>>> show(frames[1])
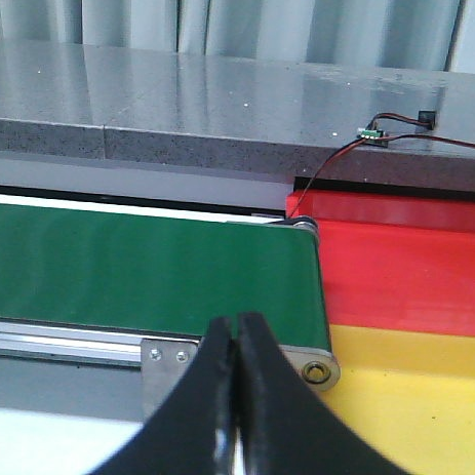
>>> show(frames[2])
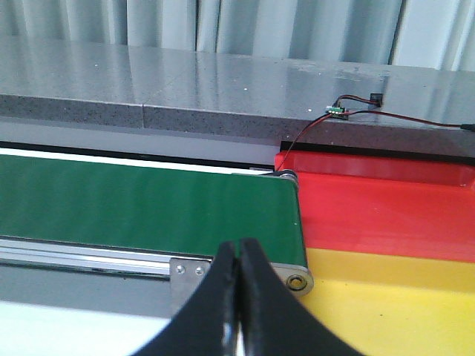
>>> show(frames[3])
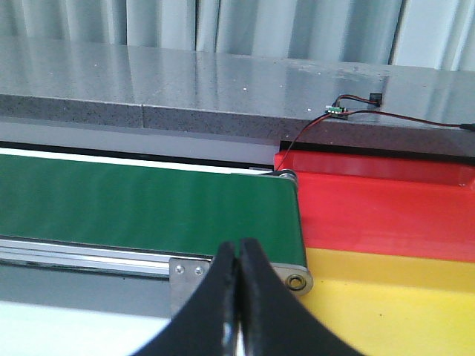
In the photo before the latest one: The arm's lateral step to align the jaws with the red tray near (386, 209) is 0.202 m right.
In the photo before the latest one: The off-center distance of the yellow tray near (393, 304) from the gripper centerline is 0.146 m right.
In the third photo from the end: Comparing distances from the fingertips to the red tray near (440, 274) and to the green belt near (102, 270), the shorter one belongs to the green belt.
